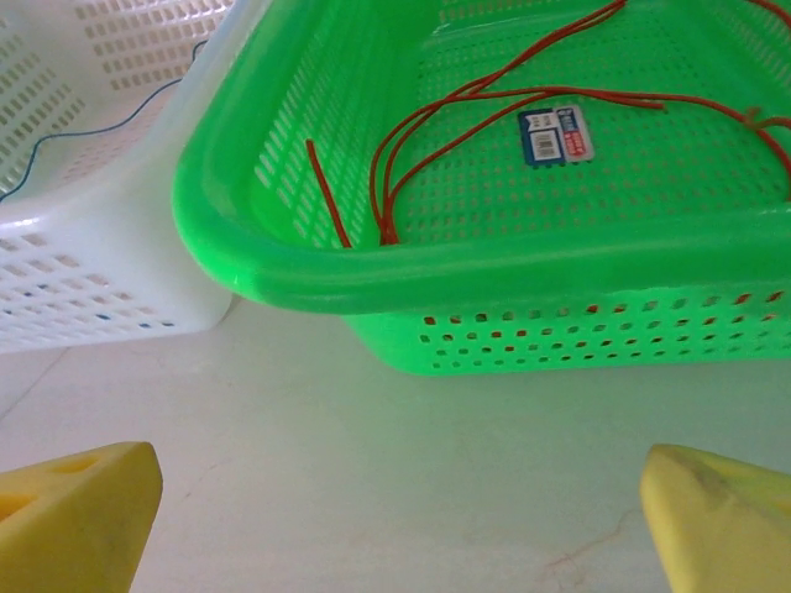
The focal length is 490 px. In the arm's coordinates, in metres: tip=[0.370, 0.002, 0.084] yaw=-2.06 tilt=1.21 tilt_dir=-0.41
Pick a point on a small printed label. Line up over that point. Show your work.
Small printed label: pixel (558, 132)
Spot straight below the gripper: (445, 564)
Error right in the image ≈ 0.077 m
Error up in the image ≈ 0.207 m
Image right, in the arm's axes = (cos(yaw), sin(yaw)) = (cos(-2.06), sin(-2.06)) = (-0.470, -0.883)
Image up, in the arm's axes = (-sin(yaw), cos(yaw)) = (0.883, -0.470)
Move = error right * image right + error up * image up = 0.077 * (-0.470, -0.883) + 0.207 * (0.883, -0.470) = (0.147, -0.165) m
New position = tip + move = (0.370, 0.002) + (0.147, -0.165) = (0.517, -0.163) m
Distance to move = sqrt(0.147^2 + (-0.165)^2) = 0.221 m
Lined up before moving (within 0.02 m)? 0.221 >= 0.02, so no
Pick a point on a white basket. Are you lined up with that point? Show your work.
White basket: pixel (99, 292)
Spot straight below the gripper: (445, 564)
Error right in the image ≈ -0.115 m
Error up in the image ≈ 0.080 m
Image right, in the arm's axes = (cos(yaw), sin(yaw)) = (cos(-2.06), sin(-2.06)) = (-0.470, -0.883)
Image up, in the arm's axes = (-sin(yaw), cos(yaw)) = (0.883, -0.470)
Move = error right * image right + error up * image up = -0.115 * (-0.470, -0.883) + 0.080 * (0.883, -0.470) = (0.125, 0.064) m
New position = tip + move = (0.370, 0.002) + (0.125, 0.064) = (0.495, 0.066) m
Distance to move = sqrt(0.125^2 + 0.064^2) = 0.140 m
Lined up (within 0.02 m)? 0.140 >= 0.02, so no
